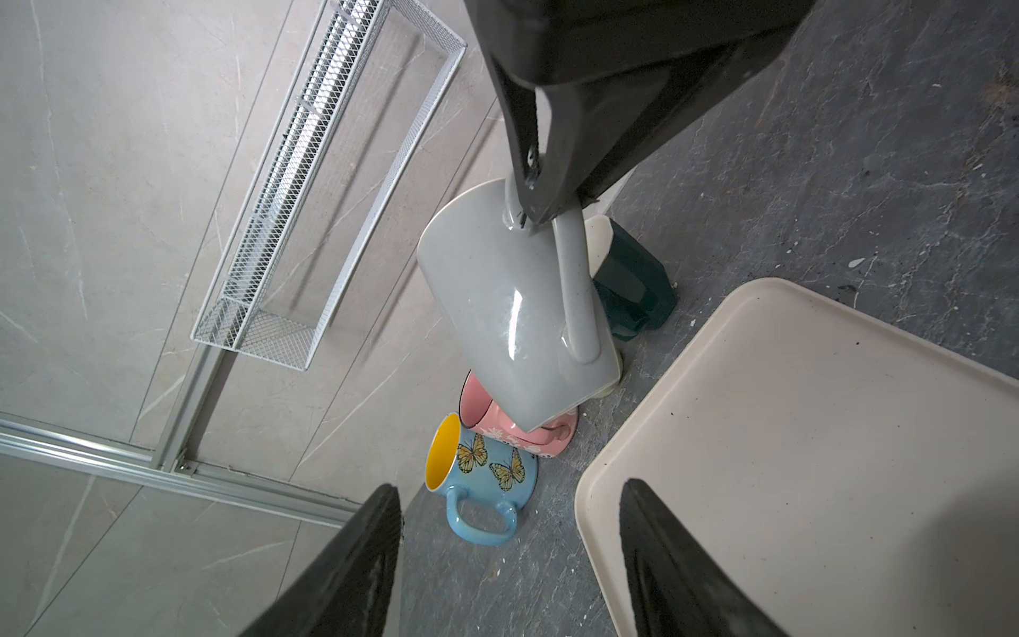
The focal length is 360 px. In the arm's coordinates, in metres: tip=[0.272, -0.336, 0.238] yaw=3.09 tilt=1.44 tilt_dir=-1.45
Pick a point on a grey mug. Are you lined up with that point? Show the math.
Grey mug: at (512, 309)
Going straight down, the gripper lands at: (857, 634)
Gap right in the image ≈ 0.003 m
Gap up in the image ≈ 0.072 m
Image right, in the arm's axes = (cos(yaw), sin(yaw)) = (cos(3.09), sin(3.09)) = (-0.999, 0.052)
Image up, in the arm's axes = (-sin(yaw), cos(yaw)) = (-0.052, -0.999)
Move = gap right × image right + gap up × image up = 0.003 × (-0.999, 0.052) + 0.072 × (-0.052, -0.999) = (-0.007, -0.072) m
Goal = tip + move = (0.272, -0.336) + (-0.007, -0.072) = (0.265, -0.408) m
Length of the move = √((-0.007)² + (-0.072)²) = 0.072 m
Lined up (within 0.02 m)? 0.072 ≥ 0.02, so no
